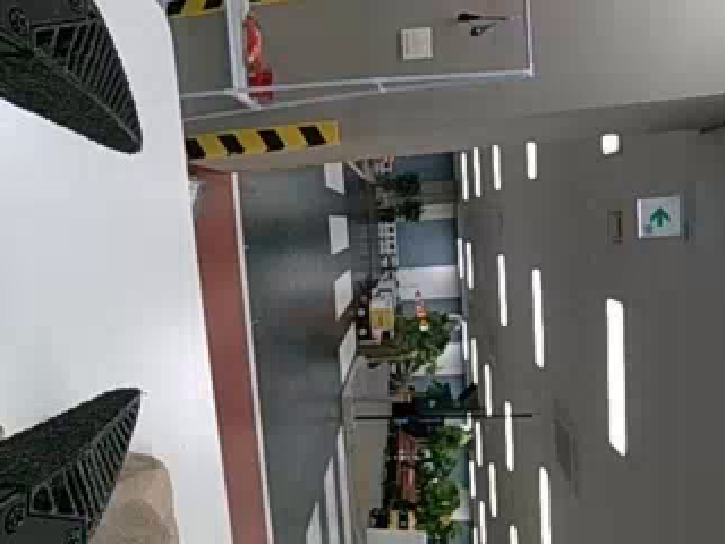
Q: By what amount is the spot at pixel (x=438, y=239) deeper than the spot at pixel (x=250, y=456) in centimetres?
A: 639cm
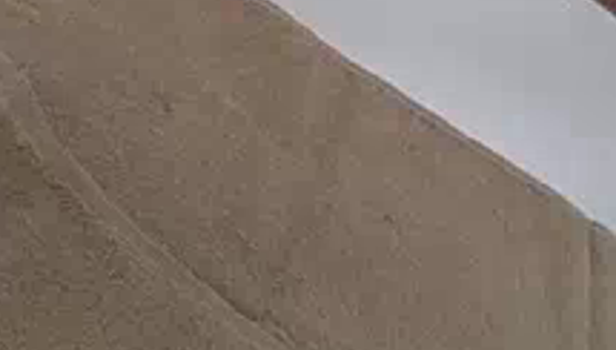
Q: By what amount is the spot at pixel (x=528, y=239) deeper than the spot at pixel (x=224, y=21) in centimetres?
A: 7cm
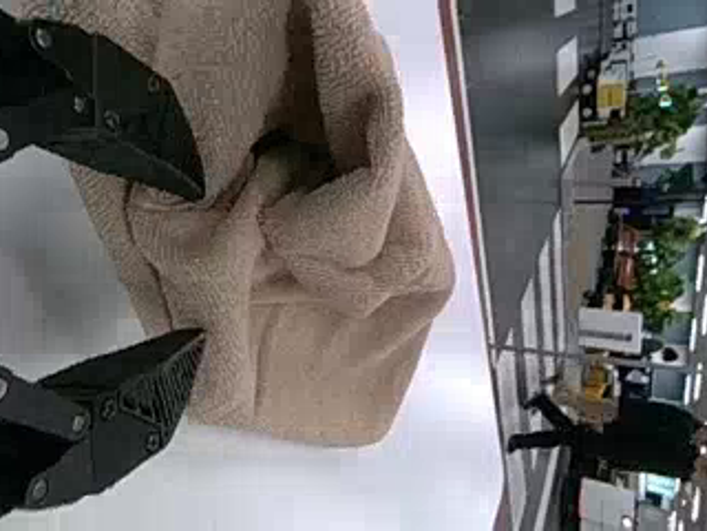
Q: By what amount is the spot at pixel (x=482, y=235) deeper than the spot at pixel (x=370, y=346) in centimetres?
A: 304cm
